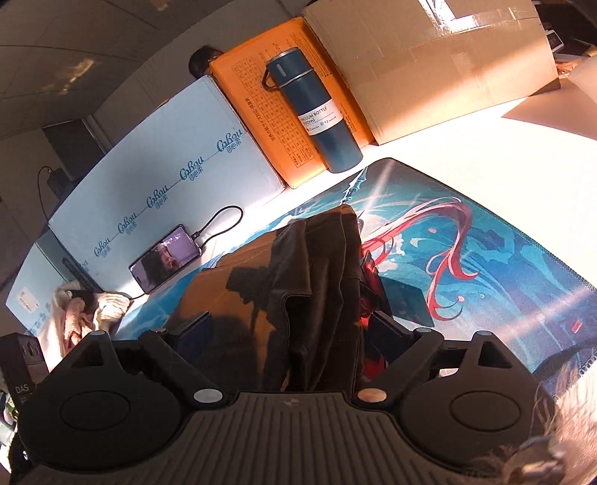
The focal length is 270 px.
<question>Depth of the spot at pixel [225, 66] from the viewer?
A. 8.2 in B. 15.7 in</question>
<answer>B. 15.7 in</answer>
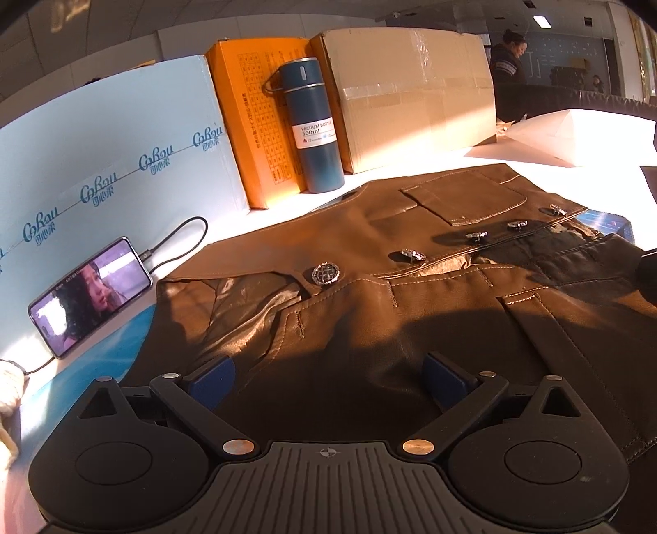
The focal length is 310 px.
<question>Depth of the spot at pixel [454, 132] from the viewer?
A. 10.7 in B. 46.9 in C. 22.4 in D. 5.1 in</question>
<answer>C. 22.4 in</answer>
